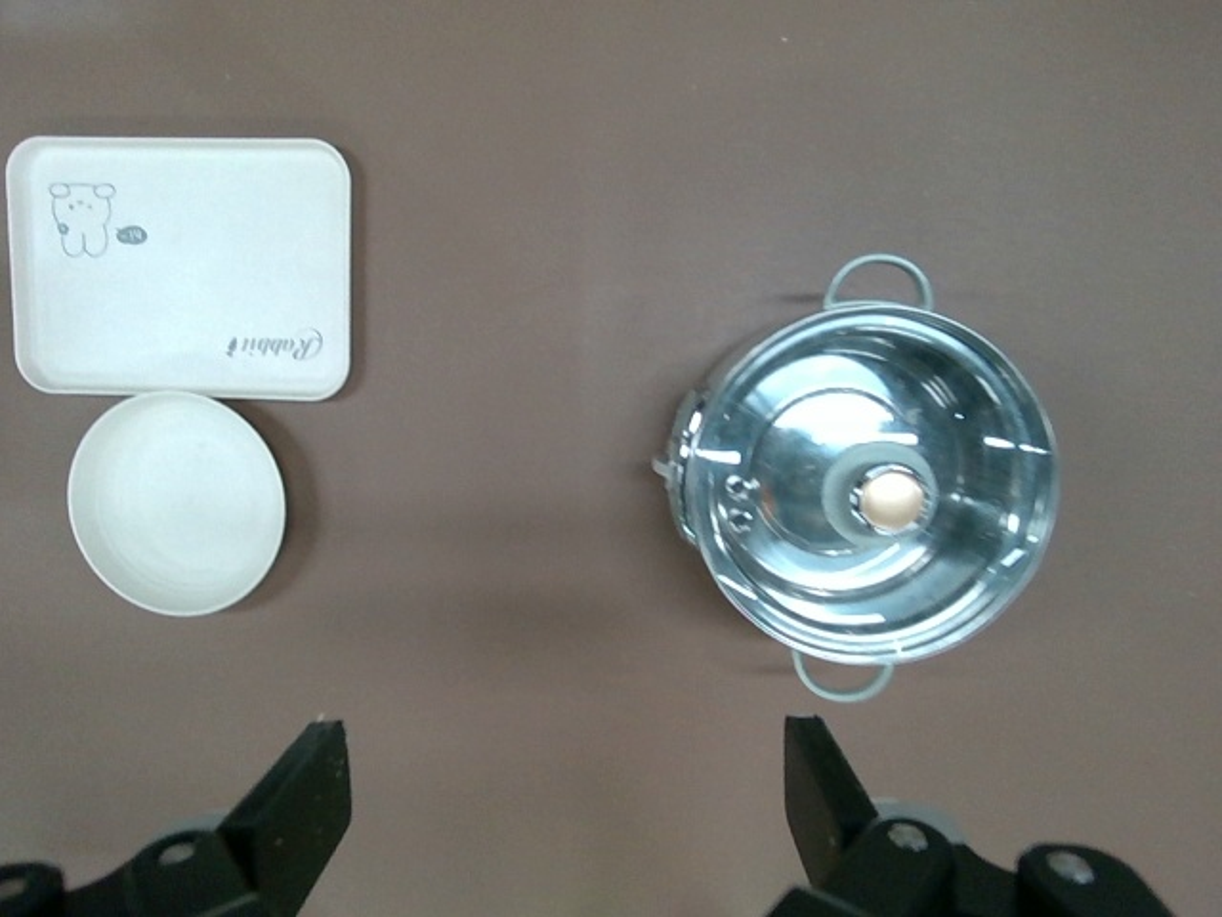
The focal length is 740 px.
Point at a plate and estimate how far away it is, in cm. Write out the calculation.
Position in the image: (174, 503)
Opposite edges: (176, 394), (176, 616)
Span in the image = 616 - 394 = 222 px
Physical span ≈ 19.7 cm
Depth = focal length · physical span / span in the image = 740 · 19.7 / 222 = 65.7 cm
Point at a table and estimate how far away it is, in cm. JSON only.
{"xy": [568, 803], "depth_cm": 66.0}
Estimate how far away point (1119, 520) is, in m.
0.606
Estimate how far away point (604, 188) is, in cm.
61.5
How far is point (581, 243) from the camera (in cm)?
62.0
